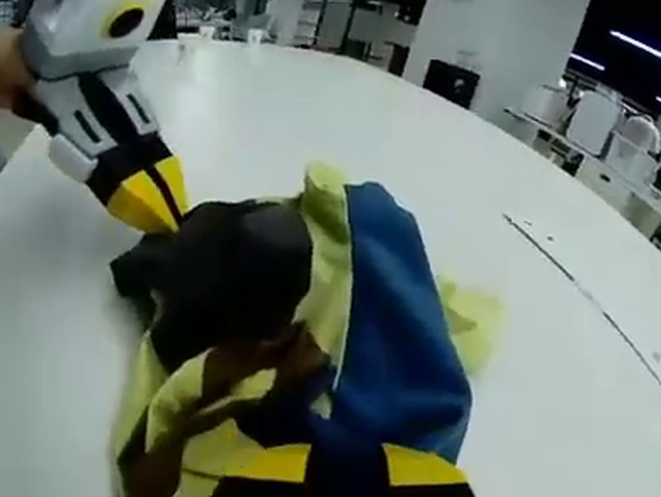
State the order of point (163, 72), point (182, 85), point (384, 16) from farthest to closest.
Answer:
point (384, 16), point (163, 72), point (182, 85)

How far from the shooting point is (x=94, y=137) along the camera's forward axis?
0.163 m

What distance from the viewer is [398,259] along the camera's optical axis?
16.0 centimetres

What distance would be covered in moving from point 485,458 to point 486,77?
9.236 ft

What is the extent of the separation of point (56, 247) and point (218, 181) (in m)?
0.156

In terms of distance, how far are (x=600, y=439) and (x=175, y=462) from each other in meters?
0.253

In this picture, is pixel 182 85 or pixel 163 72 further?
pixel 163 72

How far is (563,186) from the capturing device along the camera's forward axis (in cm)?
69.4

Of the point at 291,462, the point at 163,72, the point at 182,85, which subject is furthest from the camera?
the point at 163,72

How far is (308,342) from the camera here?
0.436 ft

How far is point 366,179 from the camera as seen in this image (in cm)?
38.5

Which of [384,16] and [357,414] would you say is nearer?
[357,414]

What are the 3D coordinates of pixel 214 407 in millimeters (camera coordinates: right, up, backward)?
(-40, -54, -110)

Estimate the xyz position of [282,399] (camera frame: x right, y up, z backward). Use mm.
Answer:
(-17, -53, -118)

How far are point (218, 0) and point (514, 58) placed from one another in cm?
507.9

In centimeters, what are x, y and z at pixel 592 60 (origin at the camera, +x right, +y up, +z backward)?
(415.2, 316.1, -404.9)

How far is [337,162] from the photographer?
40.6 centimetres

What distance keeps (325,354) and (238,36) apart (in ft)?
17.696

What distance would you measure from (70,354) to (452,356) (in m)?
0.180

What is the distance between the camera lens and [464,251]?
1.026 ft

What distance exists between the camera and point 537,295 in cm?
28.7

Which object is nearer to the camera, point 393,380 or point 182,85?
point 393,380

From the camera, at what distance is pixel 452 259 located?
29.4cm
